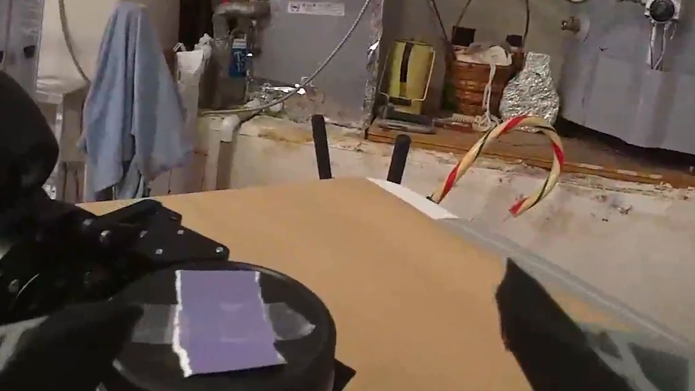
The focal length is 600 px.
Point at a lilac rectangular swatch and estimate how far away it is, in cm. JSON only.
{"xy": [220, 315], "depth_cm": 18.5}
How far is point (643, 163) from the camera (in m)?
1.408
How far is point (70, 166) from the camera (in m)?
1.458
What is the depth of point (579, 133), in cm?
161.0
